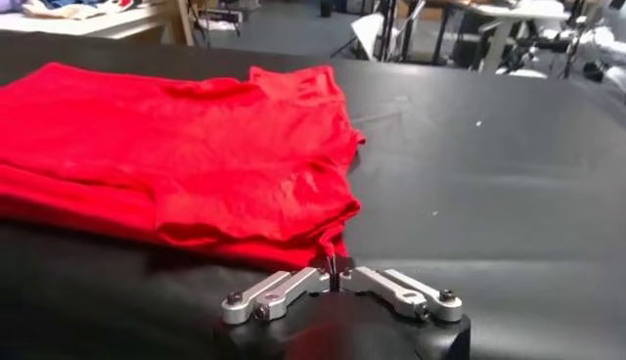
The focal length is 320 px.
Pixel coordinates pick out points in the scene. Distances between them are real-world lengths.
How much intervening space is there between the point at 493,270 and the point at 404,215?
8.1cm

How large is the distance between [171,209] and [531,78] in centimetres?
67.2

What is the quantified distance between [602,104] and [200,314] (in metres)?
0.656

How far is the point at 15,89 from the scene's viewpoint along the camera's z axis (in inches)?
17.18

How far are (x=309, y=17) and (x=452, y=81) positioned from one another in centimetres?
549.2

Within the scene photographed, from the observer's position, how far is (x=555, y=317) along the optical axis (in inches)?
8.46

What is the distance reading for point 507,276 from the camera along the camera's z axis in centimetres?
24.0

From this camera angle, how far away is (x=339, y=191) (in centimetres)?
27.6

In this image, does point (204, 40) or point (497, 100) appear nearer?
point (497, 100)

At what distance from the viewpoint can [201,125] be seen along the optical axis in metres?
0.377

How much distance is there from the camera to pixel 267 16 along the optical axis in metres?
5.321

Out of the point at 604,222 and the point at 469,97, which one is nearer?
the point at 604,222

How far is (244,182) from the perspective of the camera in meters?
0.279

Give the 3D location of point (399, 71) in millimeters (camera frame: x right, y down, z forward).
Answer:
(159, -214, 605)

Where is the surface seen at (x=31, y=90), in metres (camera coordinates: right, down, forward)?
(-0.388, -0.130, 0.437)

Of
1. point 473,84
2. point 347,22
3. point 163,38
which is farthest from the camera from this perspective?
point 347,22

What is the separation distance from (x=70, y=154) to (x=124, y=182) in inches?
3.78

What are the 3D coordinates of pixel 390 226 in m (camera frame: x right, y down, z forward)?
(0.066, 0.035, 0.279)

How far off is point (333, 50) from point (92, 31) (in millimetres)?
3258

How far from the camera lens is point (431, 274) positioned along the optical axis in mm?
239

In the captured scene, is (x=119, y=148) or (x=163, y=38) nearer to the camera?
(x=119, y=148)

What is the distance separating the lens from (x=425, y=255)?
0.833 feet

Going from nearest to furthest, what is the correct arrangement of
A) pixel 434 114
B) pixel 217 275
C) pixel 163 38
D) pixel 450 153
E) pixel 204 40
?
pixel 217 275 < pixel 450 153 < pixel 434 114 < pixel 163 38 < pixel 204 40
